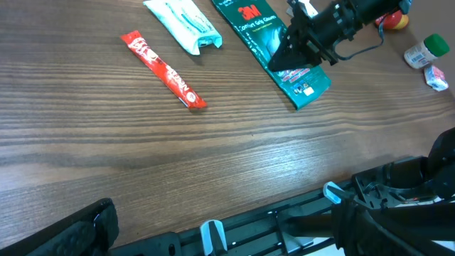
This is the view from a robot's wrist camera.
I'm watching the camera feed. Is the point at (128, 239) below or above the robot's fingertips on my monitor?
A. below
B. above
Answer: A
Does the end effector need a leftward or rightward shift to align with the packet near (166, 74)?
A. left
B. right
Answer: A
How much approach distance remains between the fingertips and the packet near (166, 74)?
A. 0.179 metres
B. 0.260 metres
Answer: B
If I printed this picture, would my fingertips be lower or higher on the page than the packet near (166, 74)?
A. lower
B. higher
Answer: A
